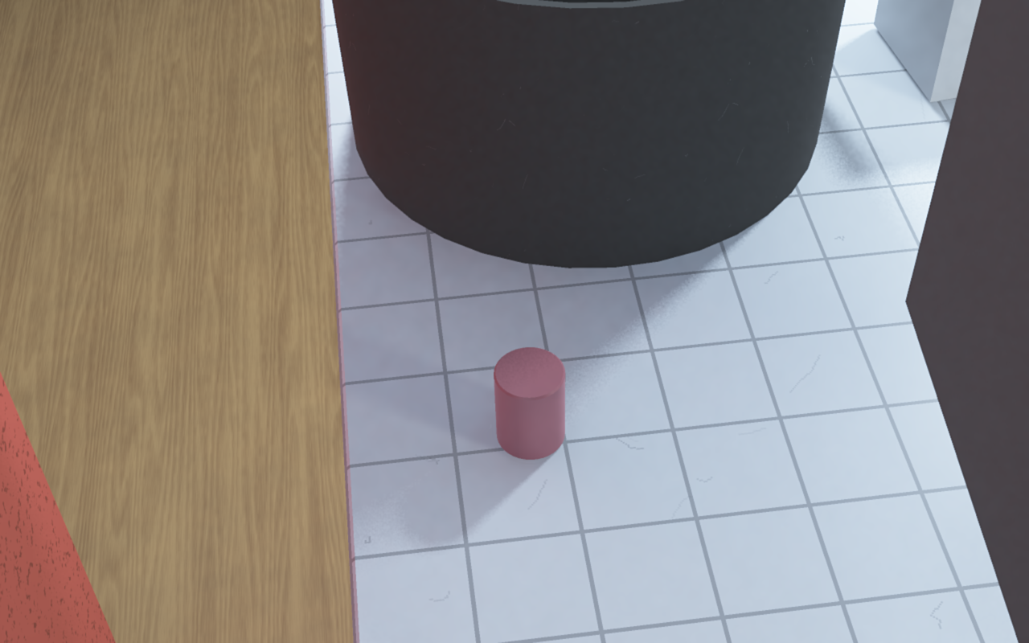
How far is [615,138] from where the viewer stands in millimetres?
476

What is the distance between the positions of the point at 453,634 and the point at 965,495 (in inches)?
6.63

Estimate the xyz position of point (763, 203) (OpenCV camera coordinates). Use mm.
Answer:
(94, -45, 532)

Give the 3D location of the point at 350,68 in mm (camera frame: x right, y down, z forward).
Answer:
(-62, -95, 526)

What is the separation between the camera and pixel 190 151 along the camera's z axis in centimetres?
171.1

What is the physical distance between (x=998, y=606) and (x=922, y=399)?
81 mm

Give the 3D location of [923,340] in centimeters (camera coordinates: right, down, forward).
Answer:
(11.2, 0.5, 38.4)

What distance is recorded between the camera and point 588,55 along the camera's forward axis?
1.479 ft

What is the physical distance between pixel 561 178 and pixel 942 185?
160mm

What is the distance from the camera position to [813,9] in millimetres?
478

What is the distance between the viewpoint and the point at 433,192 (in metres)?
0.520

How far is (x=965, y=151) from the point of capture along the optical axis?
34.2 centimetres

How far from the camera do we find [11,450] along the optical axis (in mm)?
899

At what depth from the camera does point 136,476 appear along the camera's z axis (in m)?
1.364

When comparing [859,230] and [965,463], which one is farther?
[859,230]

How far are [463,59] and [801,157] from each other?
0.495 ft

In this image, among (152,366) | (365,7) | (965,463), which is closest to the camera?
(965,463)

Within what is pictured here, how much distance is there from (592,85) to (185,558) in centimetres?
94.7

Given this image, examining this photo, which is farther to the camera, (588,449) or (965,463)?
(588,449)

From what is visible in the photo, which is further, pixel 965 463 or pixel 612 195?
pixel 612 195

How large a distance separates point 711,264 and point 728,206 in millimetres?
22

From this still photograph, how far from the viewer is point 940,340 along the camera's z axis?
14.52 inches

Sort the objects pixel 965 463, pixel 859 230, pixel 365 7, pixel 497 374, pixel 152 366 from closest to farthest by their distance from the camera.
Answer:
1. pixel 965 463
2. pixel 497 374
3. pixel 365 7
4. pixel 859 230
5. pixel 152 366
